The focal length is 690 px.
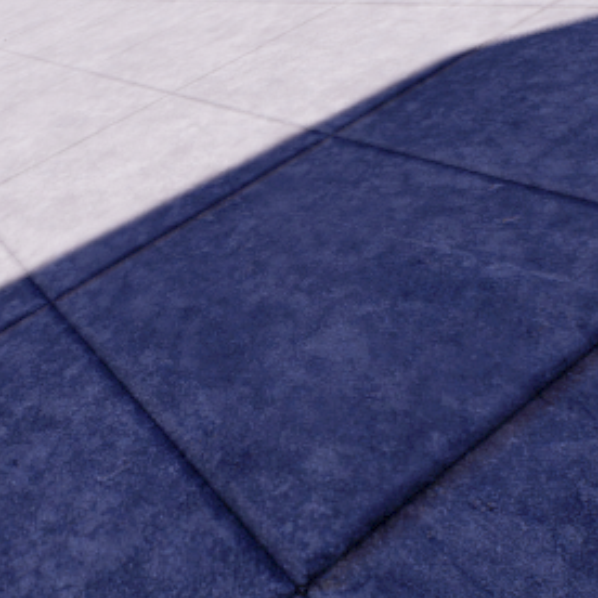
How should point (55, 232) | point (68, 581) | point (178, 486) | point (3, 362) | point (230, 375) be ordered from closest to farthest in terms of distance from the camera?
point (68, 581) < point (178, 486) < point (230, 375) < point (3, 362) < point (55, 232)

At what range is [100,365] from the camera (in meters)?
1.91

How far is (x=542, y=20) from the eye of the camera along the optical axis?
309cm

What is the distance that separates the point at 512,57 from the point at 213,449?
82.5 inches

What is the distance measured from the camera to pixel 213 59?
13.1 ft

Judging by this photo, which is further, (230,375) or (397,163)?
(397,163)

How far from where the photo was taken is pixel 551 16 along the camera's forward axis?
3105 mm

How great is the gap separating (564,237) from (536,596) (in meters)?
0.98

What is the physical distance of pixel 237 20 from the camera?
4.55 metres

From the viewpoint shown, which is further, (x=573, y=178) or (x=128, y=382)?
(x=573, y=178)

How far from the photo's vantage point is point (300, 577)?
4.26 feet

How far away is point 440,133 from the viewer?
2511 millimetres

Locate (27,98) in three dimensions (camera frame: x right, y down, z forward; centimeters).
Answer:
(-189, -140, 448)

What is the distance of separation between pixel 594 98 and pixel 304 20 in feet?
7.07

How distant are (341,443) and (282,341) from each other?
38cm

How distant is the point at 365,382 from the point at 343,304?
0.30 meters

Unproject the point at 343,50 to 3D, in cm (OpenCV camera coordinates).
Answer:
(20, -125, 348)

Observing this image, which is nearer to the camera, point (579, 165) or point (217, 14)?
point (579, 165)

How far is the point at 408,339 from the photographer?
5.66ft

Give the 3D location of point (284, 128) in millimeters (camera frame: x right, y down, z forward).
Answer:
(-72, -718, 2893)

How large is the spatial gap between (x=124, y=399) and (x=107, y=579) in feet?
1.66

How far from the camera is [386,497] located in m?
1.40

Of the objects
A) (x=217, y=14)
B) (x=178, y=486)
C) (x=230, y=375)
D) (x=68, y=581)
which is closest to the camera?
(x=68, y=581)
